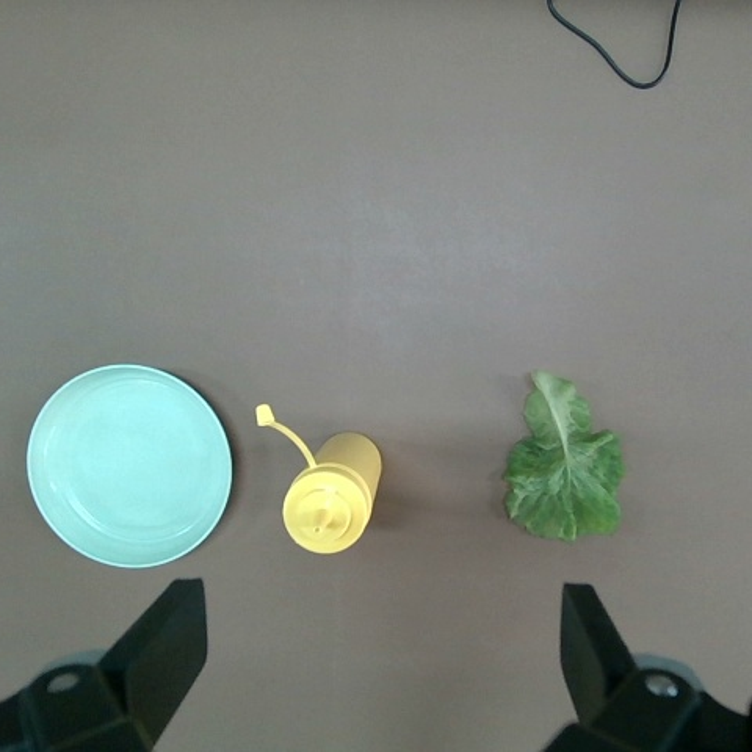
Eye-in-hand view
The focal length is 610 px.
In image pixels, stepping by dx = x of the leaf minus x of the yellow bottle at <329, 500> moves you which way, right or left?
right
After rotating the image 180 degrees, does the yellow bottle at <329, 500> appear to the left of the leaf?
no
